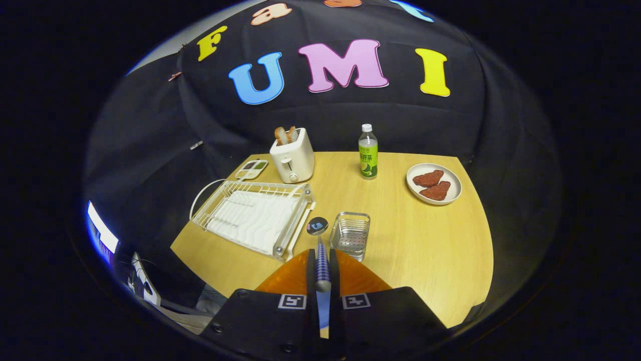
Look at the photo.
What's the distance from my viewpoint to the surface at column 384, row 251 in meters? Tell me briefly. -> That's 0.338 metres.
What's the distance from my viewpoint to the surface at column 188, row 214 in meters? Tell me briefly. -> That's 0.830 metres.
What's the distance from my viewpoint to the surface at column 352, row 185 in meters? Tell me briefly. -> That's 0.546 metres.
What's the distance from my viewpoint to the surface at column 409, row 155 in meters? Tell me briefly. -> That's 0.629 metres.
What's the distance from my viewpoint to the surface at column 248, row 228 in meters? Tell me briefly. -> That's 0.456 metres.
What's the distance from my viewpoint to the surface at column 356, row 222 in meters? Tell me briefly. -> That's 0.356 metres.
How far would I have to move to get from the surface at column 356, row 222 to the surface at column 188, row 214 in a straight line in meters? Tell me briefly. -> Around 1.130 metres, point to point.
